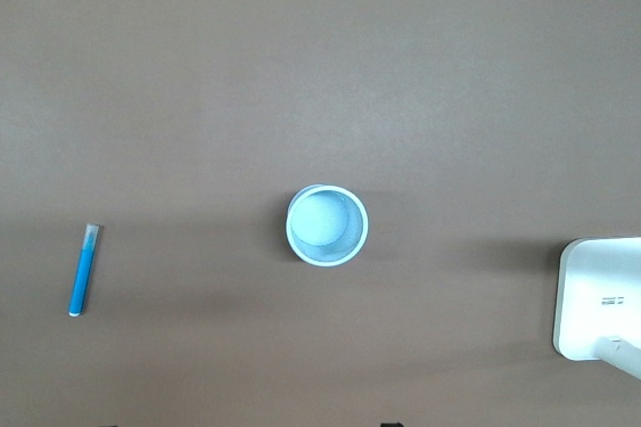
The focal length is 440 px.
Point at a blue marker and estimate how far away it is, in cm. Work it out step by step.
Position in the image: (82, 285)
Edges: (74, 315), (93, 225)
Size in the image = √((93 − 74)² + (315 − 225)²) = 92 px
True size ≈ 12.8 cm
Distance from the camera = focal length × true size / size in the image = 440 × 12.8 / 92 = 61.2 cm
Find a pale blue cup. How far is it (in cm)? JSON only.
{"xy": [326, 224], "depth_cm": 57.1}
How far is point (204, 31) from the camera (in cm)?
52.8
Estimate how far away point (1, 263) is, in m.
0.602
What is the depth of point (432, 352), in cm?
61.6
